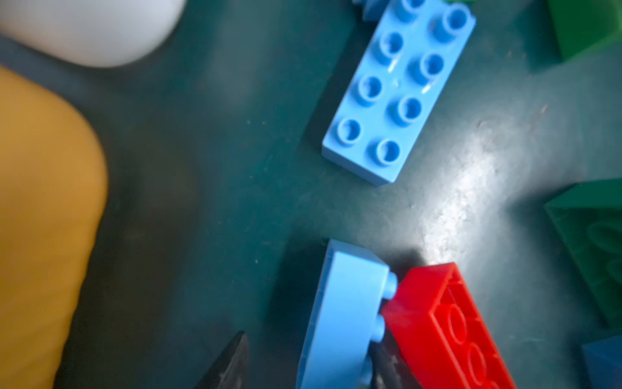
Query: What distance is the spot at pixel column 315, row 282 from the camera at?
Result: ~10.8 centimetres
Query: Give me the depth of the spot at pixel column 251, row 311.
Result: ~11.0 centimetres
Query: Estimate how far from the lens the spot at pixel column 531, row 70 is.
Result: ~9.9 centimetres
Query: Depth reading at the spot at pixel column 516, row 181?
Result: ~10.1 centimetres
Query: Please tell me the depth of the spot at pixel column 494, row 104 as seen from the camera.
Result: ~10.0 centimetres
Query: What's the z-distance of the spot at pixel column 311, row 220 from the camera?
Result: ~10.7 centimetres
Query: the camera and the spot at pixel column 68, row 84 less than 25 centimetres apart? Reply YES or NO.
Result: YES
